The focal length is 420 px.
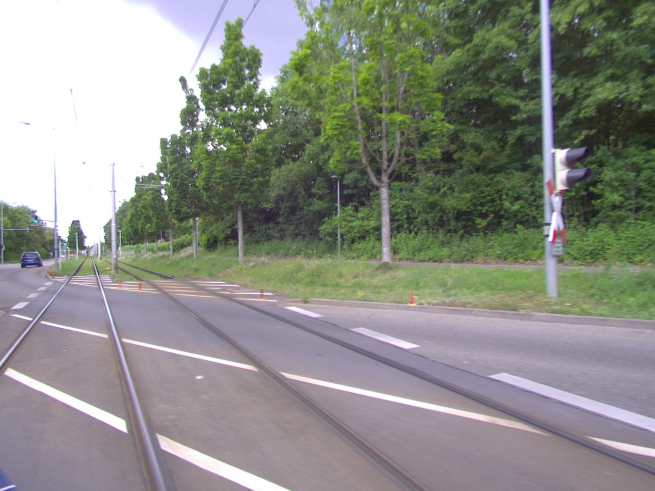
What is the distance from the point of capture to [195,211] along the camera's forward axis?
2921 cm

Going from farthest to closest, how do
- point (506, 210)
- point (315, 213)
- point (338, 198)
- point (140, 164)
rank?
point (140, 164)
point (315, 213)
point (338, 198)
point (506, 210)

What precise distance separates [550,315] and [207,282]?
43.5ft

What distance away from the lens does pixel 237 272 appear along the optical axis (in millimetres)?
19317

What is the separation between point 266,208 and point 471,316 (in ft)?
81.2

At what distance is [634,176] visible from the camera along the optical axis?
1242 centimetres

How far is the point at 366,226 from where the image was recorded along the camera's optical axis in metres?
19.8

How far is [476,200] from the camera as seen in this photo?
1562 centimetres

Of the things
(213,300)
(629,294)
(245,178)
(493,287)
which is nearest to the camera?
(629,294)

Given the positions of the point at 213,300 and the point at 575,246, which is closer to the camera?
the point at 213,300

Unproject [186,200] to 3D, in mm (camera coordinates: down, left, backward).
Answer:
(-3266, 10589, -30585)

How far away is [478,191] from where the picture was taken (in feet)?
49.8

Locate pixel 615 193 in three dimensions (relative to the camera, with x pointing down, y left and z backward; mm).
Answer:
(-1354, -7742, -11691)

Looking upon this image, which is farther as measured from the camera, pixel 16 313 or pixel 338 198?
pixel 338 198

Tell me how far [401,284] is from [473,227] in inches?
280

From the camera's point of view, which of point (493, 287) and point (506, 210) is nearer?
point (493, 287)

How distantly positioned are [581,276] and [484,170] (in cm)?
978

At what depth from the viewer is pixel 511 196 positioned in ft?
47.3

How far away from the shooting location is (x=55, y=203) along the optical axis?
2922cm

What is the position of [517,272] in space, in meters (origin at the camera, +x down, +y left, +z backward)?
(0.61, -4.37, -9.90)

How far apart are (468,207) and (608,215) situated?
4262 mm

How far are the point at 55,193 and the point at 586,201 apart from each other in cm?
3216

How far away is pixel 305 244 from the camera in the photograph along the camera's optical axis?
80.5ft
